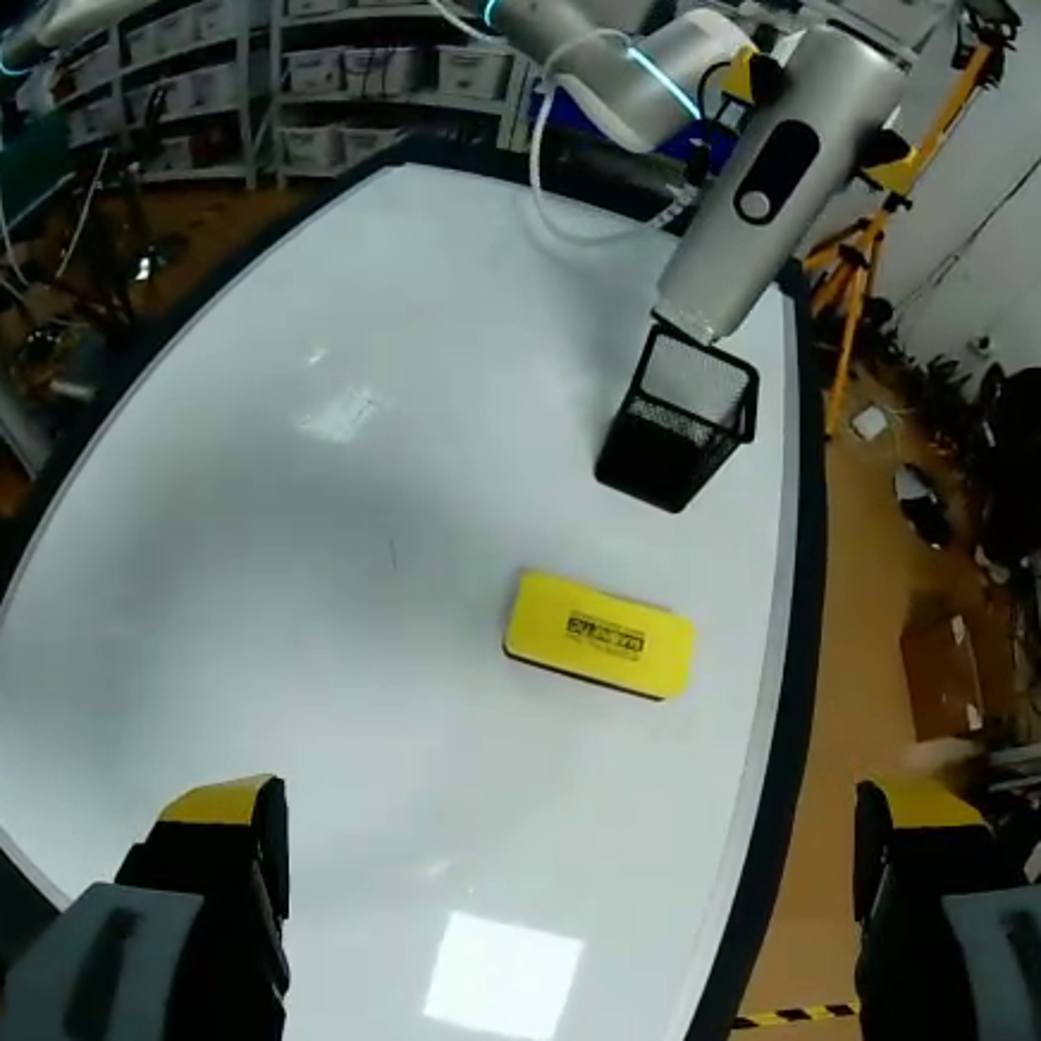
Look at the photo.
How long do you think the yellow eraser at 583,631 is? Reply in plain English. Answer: Best guess, 10.6 centimeters.
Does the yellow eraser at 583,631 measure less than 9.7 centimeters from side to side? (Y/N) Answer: Y
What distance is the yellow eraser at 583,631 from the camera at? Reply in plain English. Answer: 28.4 centimeters from the camera.
